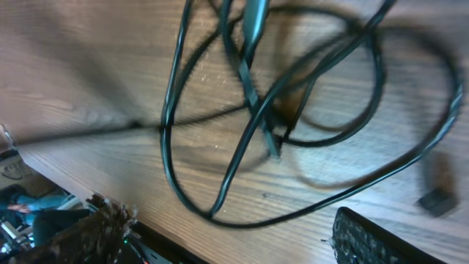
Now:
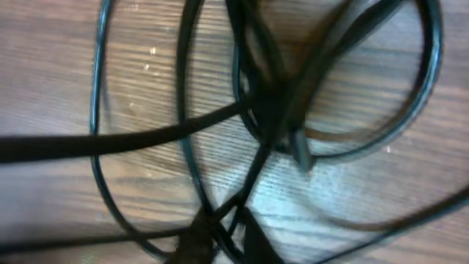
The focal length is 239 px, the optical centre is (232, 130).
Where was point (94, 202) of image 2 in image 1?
[159, 162]
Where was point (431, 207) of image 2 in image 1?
[377, 171]
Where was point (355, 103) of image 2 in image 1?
[313, 94]
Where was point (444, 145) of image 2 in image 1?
[378, 124]
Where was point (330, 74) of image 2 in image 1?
[295, 75]
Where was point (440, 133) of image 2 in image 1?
[373, 116]
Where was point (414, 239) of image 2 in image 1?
[369, 196]
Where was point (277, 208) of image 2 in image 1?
[272, 169]
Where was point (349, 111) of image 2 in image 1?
[310, 100]
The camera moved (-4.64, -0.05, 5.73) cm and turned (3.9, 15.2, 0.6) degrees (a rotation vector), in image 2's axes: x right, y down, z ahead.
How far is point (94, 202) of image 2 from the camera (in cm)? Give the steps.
Match in image 1: (159, 162)
Lens distortion: small
With the camera's turn undone = (159, 162) rotated by (-3.9, -15.2, -0.6) degrees = (81, 185)
Shift in y = 185 − 202 = -17 px
Pixels from centre = 185 − 130 = 55 px
Depth = (focal length × move down − pixels from centre × move ahead) / shift = (239 × (-0.05) − 55 × 5.73) / (-17) = (-11.95 − 315.15) / (-17) = -327.1 / (-17) = 19.2 cm
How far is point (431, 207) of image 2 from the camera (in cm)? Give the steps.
Match in image 1: (377, 171)
Lens distortion: small
With the camera's turn undone = (377, 171) rotated by (-3.9, -15.2, -0.6) degrees = (302, 181)
Shift in x = 302 − 431 = -129 px
Pixels from centre = 302 − 232 = 70 px
Depth = (focal length × move right − pixels from centre × move ahead) / shift = (239 × (-4.64) − 70 × 5.73) / (-129) = (-1108.96 − 401.1) / (-129) = -1510.06 / (-129) = 11.7 cm
